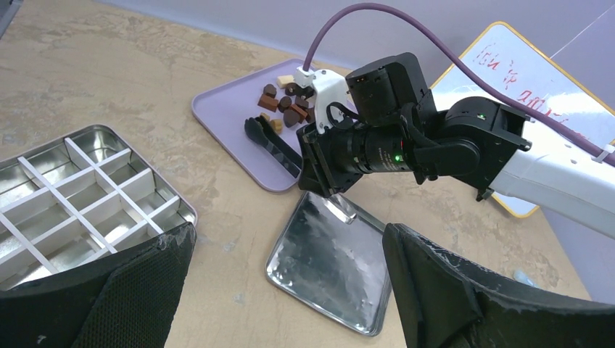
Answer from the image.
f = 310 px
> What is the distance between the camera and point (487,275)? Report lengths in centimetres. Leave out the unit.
8.7
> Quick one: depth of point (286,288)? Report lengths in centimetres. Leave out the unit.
41.7
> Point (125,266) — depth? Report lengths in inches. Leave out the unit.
3.6
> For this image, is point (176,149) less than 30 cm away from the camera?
No.
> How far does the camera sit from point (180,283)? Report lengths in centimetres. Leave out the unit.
13.0
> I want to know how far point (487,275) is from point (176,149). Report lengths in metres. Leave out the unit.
0.458
